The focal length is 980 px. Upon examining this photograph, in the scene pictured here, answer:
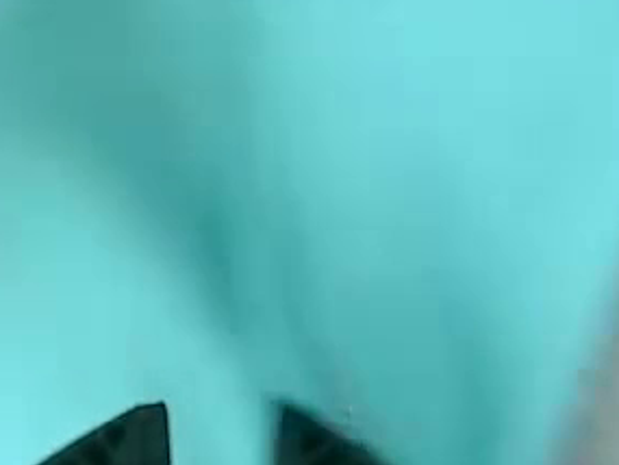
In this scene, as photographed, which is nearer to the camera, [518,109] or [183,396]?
[518,109]

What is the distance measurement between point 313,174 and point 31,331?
0.069 metres

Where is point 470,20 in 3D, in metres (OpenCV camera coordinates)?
(0.027, -0.036, 0.171)

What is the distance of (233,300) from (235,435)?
1.12 inches

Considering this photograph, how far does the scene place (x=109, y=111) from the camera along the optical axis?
0.617 ft

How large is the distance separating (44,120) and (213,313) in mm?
51

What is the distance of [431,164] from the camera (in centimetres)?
17.9

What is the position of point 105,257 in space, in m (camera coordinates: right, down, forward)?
(-0.041, 0.005, 0.195)

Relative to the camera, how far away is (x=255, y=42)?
0.586ft

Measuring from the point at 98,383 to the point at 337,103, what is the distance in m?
0.076

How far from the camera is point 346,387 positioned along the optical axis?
19.0cm

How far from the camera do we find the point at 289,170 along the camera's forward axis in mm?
184

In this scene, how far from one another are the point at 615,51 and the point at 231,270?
3.09 inches

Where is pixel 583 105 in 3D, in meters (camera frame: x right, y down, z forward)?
(0.046, -0.022, 0.173)

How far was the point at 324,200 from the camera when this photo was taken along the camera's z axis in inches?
7.25

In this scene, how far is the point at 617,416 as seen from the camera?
0.638ft

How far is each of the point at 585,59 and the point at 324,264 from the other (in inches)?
2.27

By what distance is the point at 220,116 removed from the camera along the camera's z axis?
183mm

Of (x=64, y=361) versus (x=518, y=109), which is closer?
(x=518, y=109)

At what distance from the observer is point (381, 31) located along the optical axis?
17.4 cm
